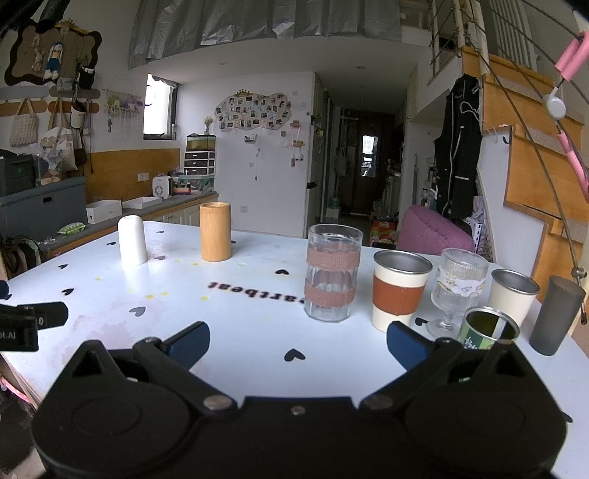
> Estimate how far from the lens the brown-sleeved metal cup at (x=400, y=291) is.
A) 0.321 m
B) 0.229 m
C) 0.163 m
A)
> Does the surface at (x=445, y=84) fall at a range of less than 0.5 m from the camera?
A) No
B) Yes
A)
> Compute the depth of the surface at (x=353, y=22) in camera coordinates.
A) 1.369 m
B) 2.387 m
A)
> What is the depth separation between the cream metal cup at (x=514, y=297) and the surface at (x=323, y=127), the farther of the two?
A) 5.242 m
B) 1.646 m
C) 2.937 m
C)
